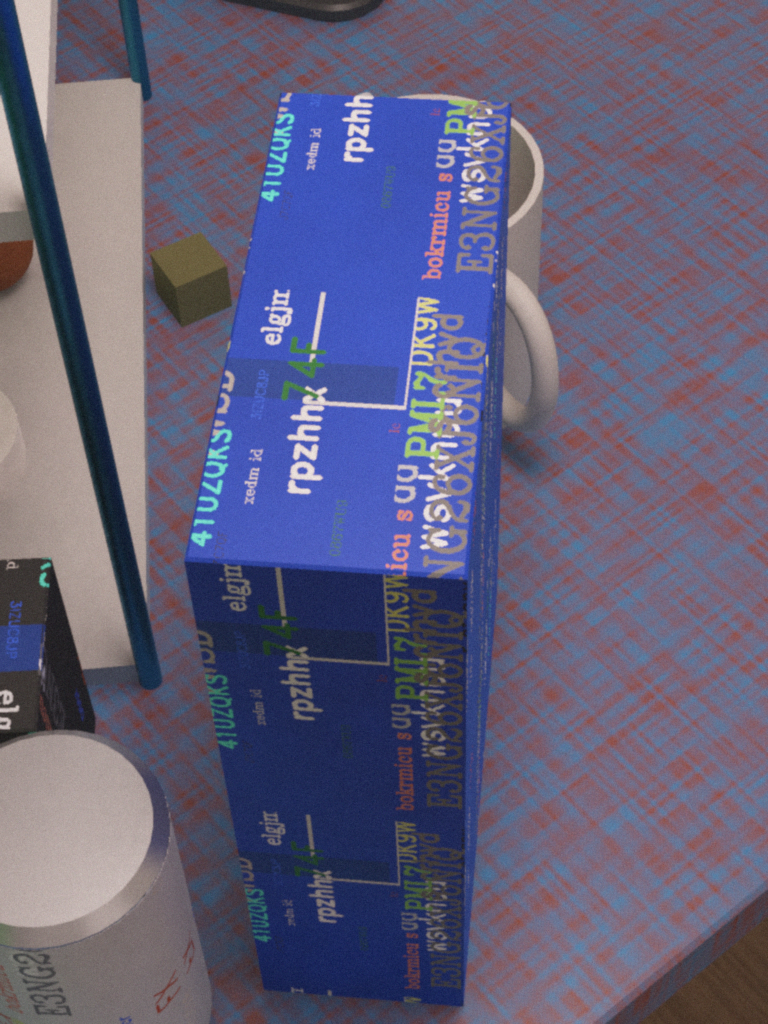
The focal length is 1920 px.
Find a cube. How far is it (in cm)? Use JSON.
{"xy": [191, 279], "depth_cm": 77.9}
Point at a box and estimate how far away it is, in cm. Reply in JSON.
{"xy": [360, 539], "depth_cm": 43.4}
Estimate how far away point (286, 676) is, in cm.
46.6
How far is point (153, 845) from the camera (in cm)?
51.2
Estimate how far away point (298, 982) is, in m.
0.606
